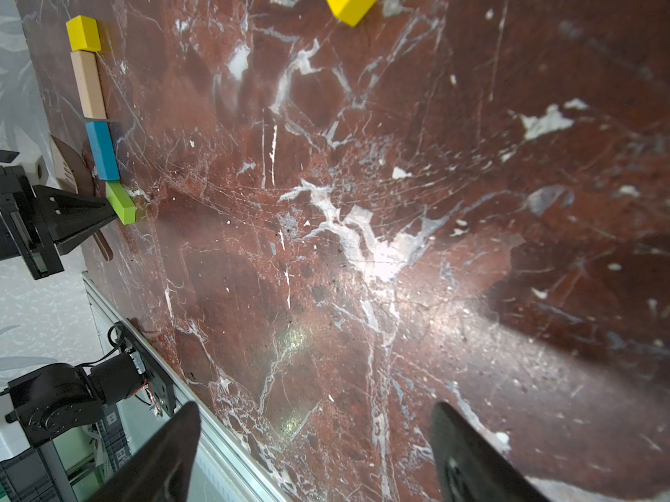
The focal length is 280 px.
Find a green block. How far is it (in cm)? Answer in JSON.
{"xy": [117, 195], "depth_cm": 33.0}
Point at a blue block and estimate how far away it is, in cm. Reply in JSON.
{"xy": [98, 128], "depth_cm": 31.5}
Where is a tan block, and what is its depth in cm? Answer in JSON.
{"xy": [84, 60], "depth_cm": 29.3}
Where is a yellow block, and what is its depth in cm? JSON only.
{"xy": [81, 26], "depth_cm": 27.2}
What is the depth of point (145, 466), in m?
0.067
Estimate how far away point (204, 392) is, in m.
0.343
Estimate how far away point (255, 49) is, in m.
0.159
